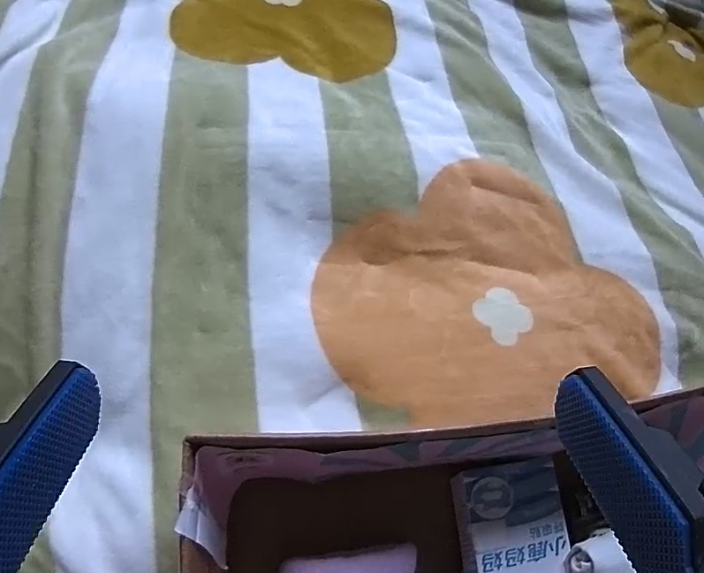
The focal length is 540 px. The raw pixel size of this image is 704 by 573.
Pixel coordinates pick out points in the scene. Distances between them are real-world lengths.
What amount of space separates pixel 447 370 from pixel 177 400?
0.629 feet

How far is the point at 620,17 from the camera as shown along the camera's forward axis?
571 millimetres

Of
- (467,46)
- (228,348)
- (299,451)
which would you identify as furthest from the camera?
(467,46)

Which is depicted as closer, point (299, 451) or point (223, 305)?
point (299, 451)

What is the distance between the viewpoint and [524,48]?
0.544 meters

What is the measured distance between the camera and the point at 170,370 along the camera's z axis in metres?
0.378

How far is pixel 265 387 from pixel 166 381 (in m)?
0.071

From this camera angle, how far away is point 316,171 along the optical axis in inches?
18.08

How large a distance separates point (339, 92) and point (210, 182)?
0.508 feet

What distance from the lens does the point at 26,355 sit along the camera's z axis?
352 millimetres

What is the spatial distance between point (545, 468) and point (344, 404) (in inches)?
5.68

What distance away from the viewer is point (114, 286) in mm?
393

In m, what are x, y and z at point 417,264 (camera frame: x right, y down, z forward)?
(0.051, -0.017, 0.430)

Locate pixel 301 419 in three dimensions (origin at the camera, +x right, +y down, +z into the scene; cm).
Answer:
(-3.4, 9.2, 37.0)

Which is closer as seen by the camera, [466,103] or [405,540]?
[405,540]

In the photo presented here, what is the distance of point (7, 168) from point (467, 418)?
41.4 cm

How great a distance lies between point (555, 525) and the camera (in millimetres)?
310

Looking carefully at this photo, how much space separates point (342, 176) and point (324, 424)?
0.207 metres

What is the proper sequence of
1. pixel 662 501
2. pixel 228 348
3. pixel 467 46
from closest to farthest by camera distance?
pixel 662 501, pixel 228 348, pixel 467 46

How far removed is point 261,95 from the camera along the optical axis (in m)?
0.488

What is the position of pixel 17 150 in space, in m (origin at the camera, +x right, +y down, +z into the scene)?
(-0.286, -0.112, 0.396)

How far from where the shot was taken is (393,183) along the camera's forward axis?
17.98 inches

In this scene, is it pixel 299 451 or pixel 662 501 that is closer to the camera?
pixel 662 501
